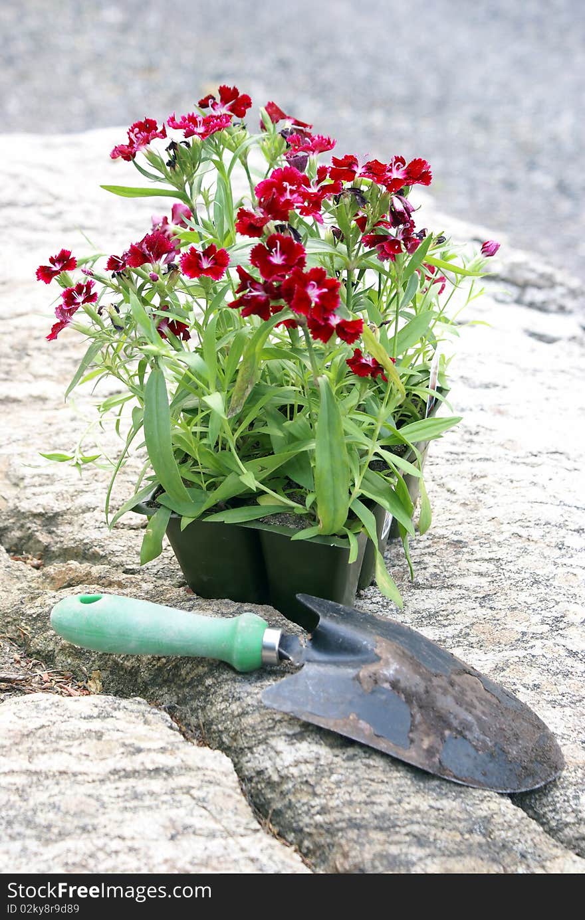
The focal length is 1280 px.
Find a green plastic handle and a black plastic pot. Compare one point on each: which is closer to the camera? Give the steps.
Green plastic handle: pixel (157, 630), depth ~ 70.4 cm
Black plastic pot: pixel (264, 563), depth ~ 79.3 cm
Compare the depths: 70.4 < 79.3
Closer to the camera: green plastic handle
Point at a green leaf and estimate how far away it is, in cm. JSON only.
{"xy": [330, 463], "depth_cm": 70.1}
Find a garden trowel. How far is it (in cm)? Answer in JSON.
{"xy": [346, 683], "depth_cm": 68.0}
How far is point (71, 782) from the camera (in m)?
0.66
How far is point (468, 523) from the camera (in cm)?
90.1
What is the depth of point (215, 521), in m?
0.74
